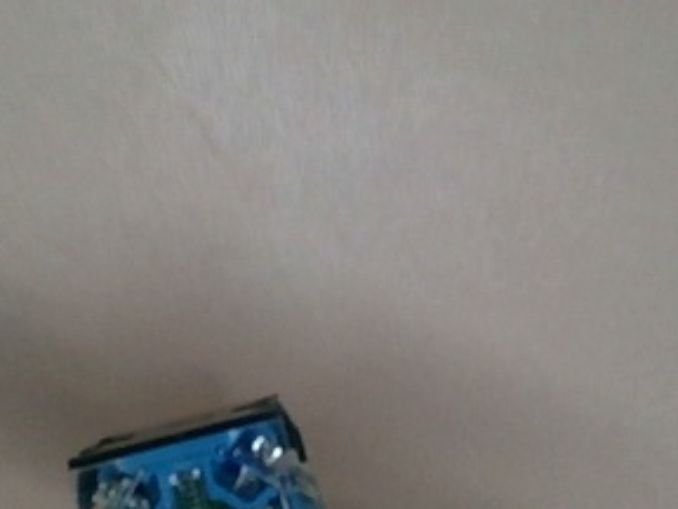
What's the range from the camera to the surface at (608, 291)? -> It's about 8.4 inches away.
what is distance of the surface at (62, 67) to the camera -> Estimated at 8.1 inches.
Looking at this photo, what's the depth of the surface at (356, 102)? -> Roughly 8.3 inches from the viewpoint.
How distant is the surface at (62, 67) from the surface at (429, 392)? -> Around 4.4 inches, point to point.
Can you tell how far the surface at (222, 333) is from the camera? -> Roughly 8.2 inches from the viewpoint.
